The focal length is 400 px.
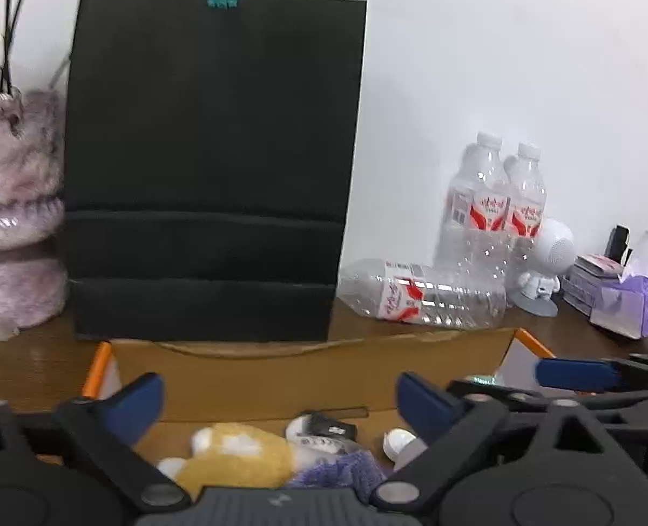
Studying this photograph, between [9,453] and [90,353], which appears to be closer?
[9,453]

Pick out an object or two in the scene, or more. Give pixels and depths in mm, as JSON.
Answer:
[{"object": "cardboard box", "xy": [312, 376], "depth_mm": 279}, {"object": "fuzzy yellow plush", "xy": [230, 456], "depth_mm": 170}]

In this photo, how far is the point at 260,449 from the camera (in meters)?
0.184

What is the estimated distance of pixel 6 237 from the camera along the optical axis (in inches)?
11.20

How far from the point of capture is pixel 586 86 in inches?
19.39

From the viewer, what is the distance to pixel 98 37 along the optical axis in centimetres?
26.0

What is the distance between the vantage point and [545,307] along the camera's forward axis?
540mm

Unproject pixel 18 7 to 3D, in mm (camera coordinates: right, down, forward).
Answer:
(-243, -218, 209)

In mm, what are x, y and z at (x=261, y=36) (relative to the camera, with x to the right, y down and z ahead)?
(-48, -190, 297)

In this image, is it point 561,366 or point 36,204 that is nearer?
point 561,366

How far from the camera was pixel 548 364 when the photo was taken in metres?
0.201

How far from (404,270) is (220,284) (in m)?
0.206

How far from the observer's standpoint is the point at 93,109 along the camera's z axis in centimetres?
27.9

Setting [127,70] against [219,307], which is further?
[219,307]

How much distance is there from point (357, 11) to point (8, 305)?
0.435 meters

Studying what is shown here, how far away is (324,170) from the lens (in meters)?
0.343

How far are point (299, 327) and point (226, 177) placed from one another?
0.527ft

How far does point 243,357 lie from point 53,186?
25.7cm
